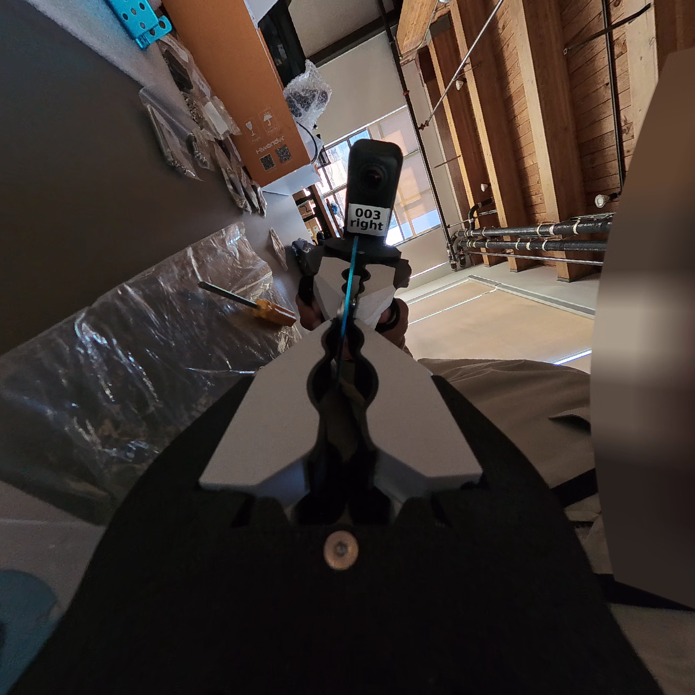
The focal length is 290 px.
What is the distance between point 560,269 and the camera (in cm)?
370.0

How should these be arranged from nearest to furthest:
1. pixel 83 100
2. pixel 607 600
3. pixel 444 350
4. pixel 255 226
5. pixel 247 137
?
1. pixel 83 100
2. pixel 607 600
3. pixel 255 226
4. pixel 247 137
5. pixel 444 350

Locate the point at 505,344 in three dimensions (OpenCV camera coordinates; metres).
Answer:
(1.648, -0.028, 3.034)

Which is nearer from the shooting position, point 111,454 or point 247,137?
point 111,454

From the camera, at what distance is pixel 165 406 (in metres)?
0.126

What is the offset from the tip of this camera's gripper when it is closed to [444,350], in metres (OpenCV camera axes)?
(1.158, 0.051, 3.320)

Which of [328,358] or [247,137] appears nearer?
[328,358]

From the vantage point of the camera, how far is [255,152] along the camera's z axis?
1.283ft

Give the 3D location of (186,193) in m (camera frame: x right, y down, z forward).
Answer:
(-0.120, -0.115, 0.217)

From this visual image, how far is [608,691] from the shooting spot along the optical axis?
37 mm

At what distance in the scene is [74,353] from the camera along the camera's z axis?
98mm

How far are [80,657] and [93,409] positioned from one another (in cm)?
7.9

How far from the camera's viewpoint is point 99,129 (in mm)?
152

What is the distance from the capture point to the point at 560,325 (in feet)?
9.618

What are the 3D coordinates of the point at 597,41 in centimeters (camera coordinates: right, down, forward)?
(218.1, -267.4, 254.8)

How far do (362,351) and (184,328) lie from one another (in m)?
0.106

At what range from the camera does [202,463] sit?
6.8 centimetres

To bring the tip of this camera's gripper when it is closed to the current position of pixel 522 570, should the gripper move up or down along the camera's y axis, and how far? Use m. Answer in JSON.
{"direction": "down", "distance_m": 0.051}

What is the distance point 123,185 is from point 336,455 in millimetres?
272

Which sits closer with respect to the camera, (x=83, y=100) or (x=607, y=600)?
(x=83, y=100)

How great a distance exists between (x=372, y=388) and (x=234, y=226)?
24.3 centimetres

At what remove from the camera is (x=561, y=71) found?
2.920m

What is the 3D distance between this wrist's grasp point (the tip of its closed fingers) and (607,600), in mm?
258

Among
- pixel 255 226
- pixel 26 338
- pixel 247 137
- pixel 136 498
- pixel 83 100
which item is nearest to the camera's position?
pixel 136 498

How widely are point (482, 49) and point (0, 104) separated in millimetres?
5625

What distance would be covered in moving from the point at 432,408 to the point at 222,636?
0.064m

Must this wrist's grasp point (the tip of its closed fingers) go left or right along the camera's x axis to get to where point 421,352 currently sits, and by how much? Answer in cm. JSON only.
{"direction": "right", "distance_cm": 93.1}
